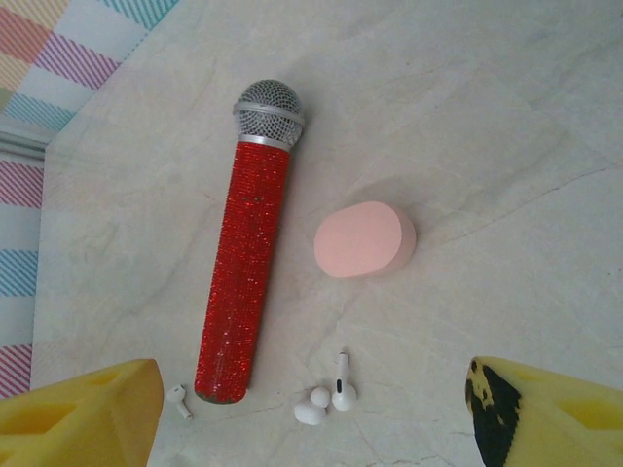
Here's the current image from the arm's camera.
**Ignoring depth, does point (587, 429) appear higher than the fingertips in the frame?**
No.

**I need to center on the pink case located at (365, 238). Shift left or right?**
Right.

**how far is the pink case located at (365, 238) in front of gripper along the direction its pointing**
12.2 centimeters.

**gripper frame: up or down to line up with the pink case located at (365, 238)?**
Down.

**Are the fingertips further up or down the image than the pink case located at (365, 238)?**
Down.

